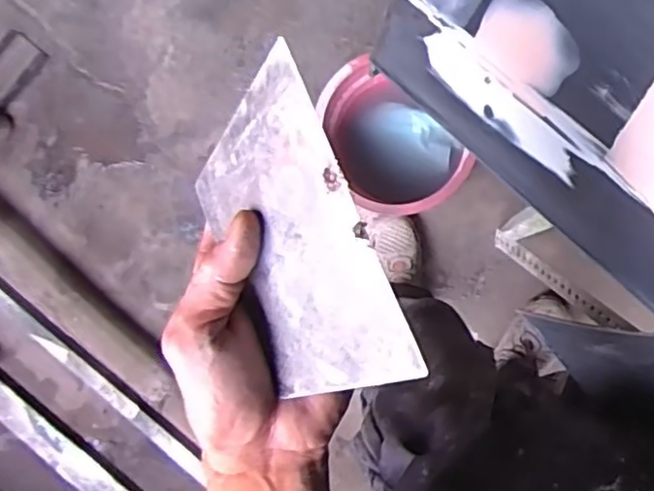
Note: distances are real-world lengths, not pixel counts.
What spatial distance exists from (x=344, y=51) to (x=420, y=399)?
0.92 metres

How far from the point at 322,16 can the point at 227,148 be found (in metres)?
1.10

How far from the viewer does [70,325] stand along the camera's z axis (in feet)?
5.21

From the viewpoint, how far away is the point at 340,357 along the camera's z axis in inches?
10.48

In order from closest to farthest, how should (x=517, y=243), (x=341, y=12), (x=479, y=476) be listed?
(x=479, y=476) < (x=517, y=243) < (x=341, y=12)

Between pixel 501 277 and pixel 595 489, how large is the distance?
95.2 centimetres

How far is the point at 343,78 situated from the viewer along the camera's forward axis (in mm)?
1121

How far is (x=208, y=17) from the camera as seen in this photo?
1411 mm

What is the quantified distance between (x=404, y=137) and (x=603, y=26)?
804mm

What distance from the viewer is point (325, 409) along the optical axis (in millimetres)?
310

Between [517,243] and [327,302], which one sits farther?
[517,243]

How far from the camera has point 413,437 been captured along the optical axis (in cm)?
53.3

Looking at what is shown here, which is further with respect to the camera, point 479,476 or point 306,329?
point 479,476

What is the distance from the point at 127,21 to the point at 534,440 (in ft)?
4.25

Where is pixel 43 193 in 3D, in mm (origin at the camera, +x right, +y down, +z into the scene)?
(-597, -114, 1547)

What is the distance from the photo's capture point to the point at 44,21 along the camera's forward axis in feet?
4.72

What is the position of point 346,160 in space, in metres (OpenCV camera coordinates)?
(0.046, -0.152, 1.167)

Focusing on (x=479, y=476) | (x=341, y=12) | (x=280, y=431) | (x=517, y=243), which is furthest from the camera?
(x=341, y=12)

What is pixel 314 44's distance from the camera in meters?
1.31

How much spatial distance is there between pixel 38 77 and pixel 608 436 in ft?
4.50

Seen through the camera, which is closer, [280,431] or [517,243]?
[280,431]

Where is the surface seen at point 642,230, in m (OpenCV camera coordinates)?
(0.192, -0.009, 0.361)

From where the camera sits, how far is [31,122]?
1.52 metres
